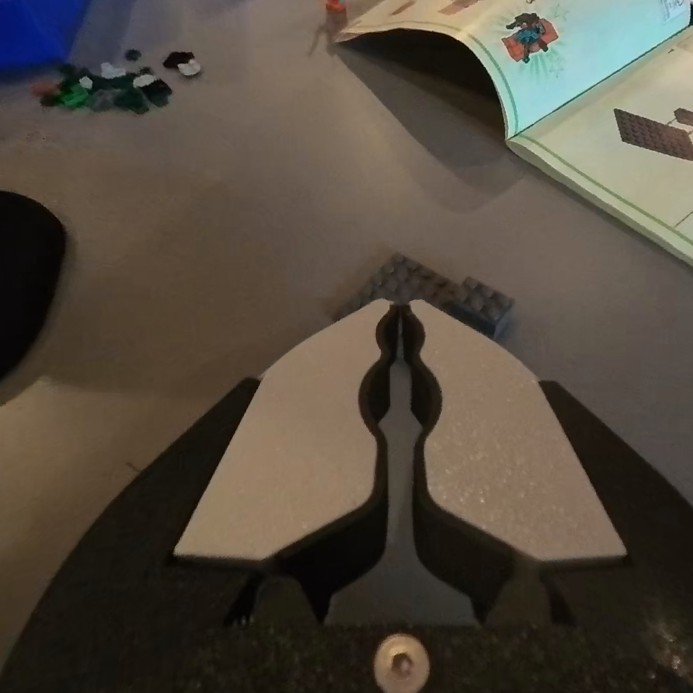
the open instruction booklet near (x=690, y=152)–point (x=601, y=234) distance (cm): 8.0
the dark grey lego plate near (x=423, y=282) or the grey tabletop near (x=235, y=200) farther away: grey tabletop
deeper object, point (x=633, y=563) vs the open instruction booklet near (x=690, y=152): open instruction booklet near (x=690, y=152)
the grey tabletop near (x=235, y=200) → the dark grey lego plate near (x=423, y=282) length (cm): 12.1
extra depth of point (x=275, y=82) over point (x=270, y=354) (cm): 11.0
